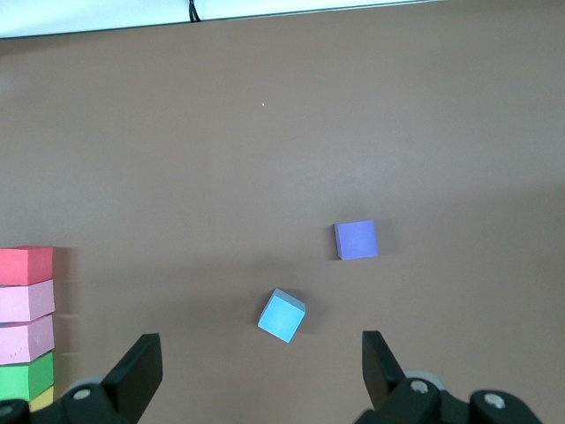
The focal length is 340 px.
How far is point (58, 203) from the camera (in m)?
0.638
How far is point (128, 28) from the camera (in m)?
0.635
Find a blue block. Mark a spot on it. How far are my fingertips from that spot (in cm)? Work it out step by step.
Where the fingertips would meet: at (262, 337), depth ≈ 16.4 cm
Blue block: at (283, 314), depth ≈ 56.6 cm
Forward = object depth - fingertip depth = 56.6 - 16.4 = 40.2 cm
Right of the fingertips ≈ 1.0 cm
Down from the fingertips ≈ 10.7 cm
Total distance = √(forward² + right² + down²) = √(40.2² + 1.0² + 10.7²) = 41.6 cm
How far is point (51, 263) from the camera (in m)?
0.637
